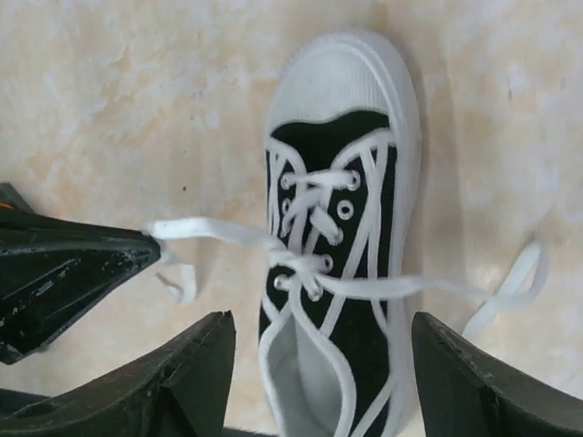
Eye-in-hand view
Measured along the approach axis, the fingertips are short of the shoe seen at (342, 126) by 12.5 centimetres.
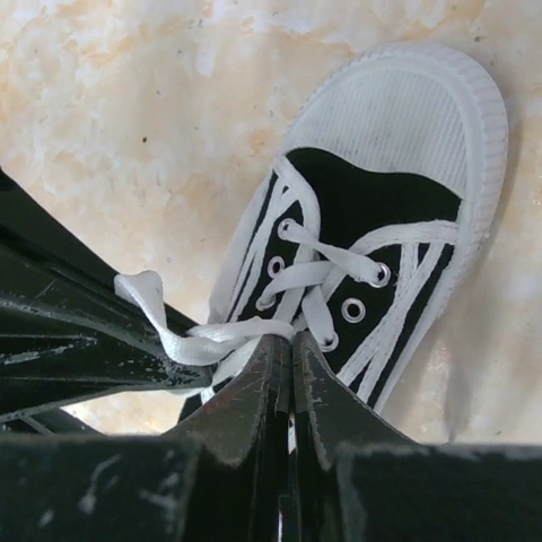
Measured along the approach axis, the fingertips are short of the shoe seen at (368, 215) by 4.9 centimetres.
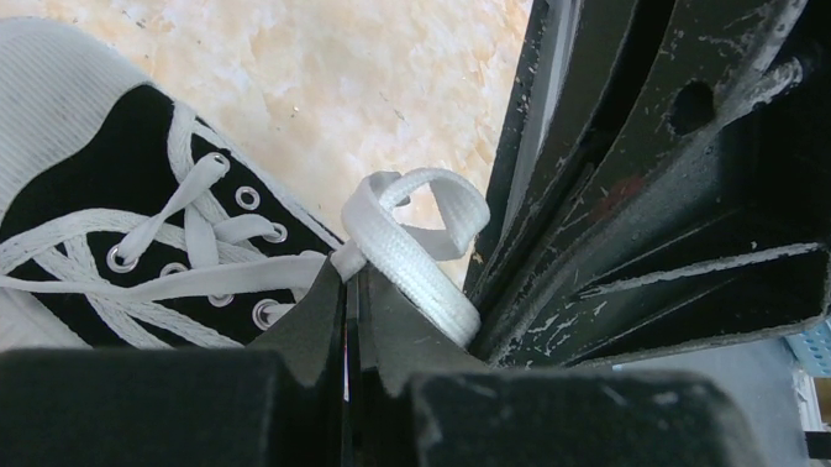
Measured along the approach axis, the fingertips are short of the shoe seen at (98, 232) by 0.8 centimetres.
